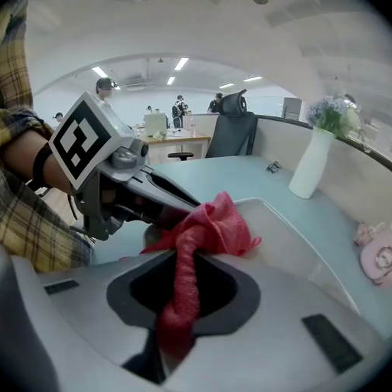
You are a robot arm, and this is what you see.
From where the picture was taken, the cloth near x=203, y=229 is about 4.4in away.
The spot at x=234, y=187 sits 14.9in from the camera.
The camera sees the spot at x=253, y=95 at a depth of 141.8in.
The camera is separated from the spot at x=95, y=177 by 2.9in.
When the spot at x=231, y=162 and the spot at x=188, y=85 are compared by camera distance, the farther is the spot at x=188, y=85.
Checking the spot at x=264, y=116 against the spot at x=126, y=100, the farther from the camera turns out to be the spot at x=126, y=100.
